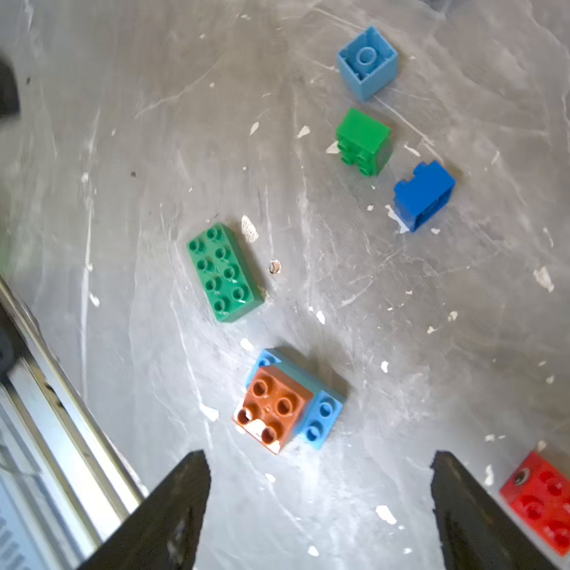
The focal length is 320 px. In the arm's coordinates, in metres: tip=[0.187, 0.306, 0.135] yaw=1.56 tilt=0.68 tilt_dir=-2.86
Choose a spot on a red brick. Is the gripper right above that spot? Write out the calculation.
Red brick: at (550, 500)
Where the gripper would land: (357, 403)
Gap right in the image ≈ 0.103 m
Gap up in the image ≈ -0.041 m
Image right, in the arm's axes = (cos(yaw), sin(yaw)) = (cos(1.56), sin(1.56)) = (0.011, 1.000)
Image up, in the arm's axes = (-sin(yaw), cos(yaw)) = (-1.000, 0.011)
Move = gap right · image right + gap up · image up = 0.103 · (0.011, 1.000) + (-0.041) · (-1.000, 0.011) = (0.042, 0.103) m
New position = tip + move = (0.187, 0.306) + (0.042, 0.103) = (0.229, 0.409) m
Length of the move = √(0.042² + 0.103²) = 0.111 m
Lined up (within 0.02 m)? 0.111 ≥ 0.02, so no
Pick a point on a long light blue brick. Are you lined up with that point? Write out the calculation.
Long light blue brick: at (320, 414)
Where the gripper would land: (357, 403)
Gap right in the image ≈ -0.021 m
Gap up in the image ≈ -0.004 m
Image right, in the arm's axes = (cos(yaw), sin(yaw)) = (cos(1.56), sin(1.56)) = (0.011, 1.000)
Image up, in the arm's axes = (-sin(yaw), cos(yaw)) = (-1.000, 0.011)
Move = gap right · image right + gap up · image up = -0.021 · (0.011, 1.000) + (-0.004) · (-1.000, 0.011) = (0.004, -0.021) m
New position = tip + move = (0.187, 0.306) + (0.004, -0.021) = (0.191, 0.285) m
Length of the move = √(0.004² + (-0.021)²) = 0.021 m
Lined up (within 0.02 m)? 0.021 ≥ 0.02, so no
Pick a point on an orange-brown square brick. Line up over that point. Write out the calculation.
Orange-brown square brick: at (275, 405)
Where the gripper would land: (357, 403)
Gap right in the image ≈ -0.043 m
Gap up in the image ≈ 0.003 m
Image right, in the arm's axes = (cos(yaw), sin(yaw)) = (cos(1.56), sin(1.56)) = (0.011, 1.000)
Image up, in the arm's axes = (-sin(yaw), cos(yaw)) = (-1.000, 0.011)
Move = gap right · image right + gap up · image up = -0.043 · (0.011, 1.000) + 0.003 · (-1.000, 0.011) = (-0.003, -0.043) m
New position = tip + move = (0.187, 0.306) + (-0.003, -0.043) = (0.184, 0.263) m
Length of the move = √((-0.003)² + (-0.043)²) = 0.043 m
Lined up to begin with (within 0.02 m)? 0.043 ≥ 0.02, so no
